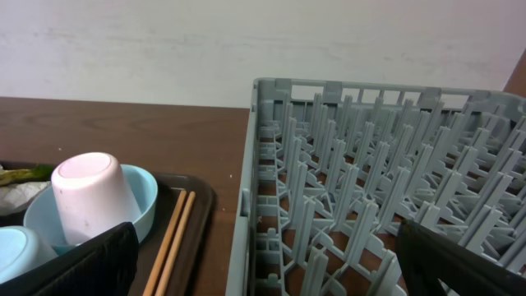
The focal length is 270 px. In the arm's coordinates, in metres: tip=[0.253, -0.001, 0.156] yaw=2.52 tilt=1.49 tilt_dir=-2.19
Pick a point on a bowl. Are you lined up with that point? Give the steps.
Bowl: pixel (41, 218)
Where the gripper would land if it went straight down: below the image
Gap right in the image ≈ -0.218 m
Gap up in the image ≈ 0.129 m
Image right, in the arm's axes = (cos(yaw), sin(yaw)) = (cos(2.52), sin(2.52)) = (-0.813, 0.582)
Image up, in the arm's axes = (-sin(yaw), cos(yaw)) = (-0.582, -0.813)
Move = gap right · image right + gap up · image up = -0.218 · (-0.813, 0.582) + 0.129 · (-0.582, -0.813) = (0.102, -0.232) m
New position = tip + move = (0.253, -0.001) + (0.102, -0.232) = (0.355, -0.233) m
Length of the move = √(0.102² + (-0.232)²) = 0.253 m
Lined up (within 0.02 m)? 0.253 ≥ 0.02, so no
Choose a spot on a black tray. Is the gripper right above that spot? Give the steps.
Black tray: pixel (174, 183)
Where the gripper would land if it went straight down: below the image
Gap right in the image ≈ -0.116 m
Gap up in the image ≈ 0.229 m
Image right, in the arm's axes = (cos(yaw), sin(yaw)) = (cos(2.52), sin(2.52)) = (-0.813, 0.582)
Image up, in the arm's axes = (-sin(yaw), cos(yaw)) = (-0.582, -0.813)
Move = gap right · image right + gap up · image up = -0.116 · (-0.813, 0.582) + 0.229 · (-0.582, -0.813) = (-0.039, -0.254) m
New position = tip + move = (0.253, -0.001) + (-0.039, -0.254) = (0.214, -0.255) m
Length of the move = √((-0.039)² + (-0.254)²) = 0.257 m
Lined up (within 0.02 m)? 0.257 ≥ 0.02, so no
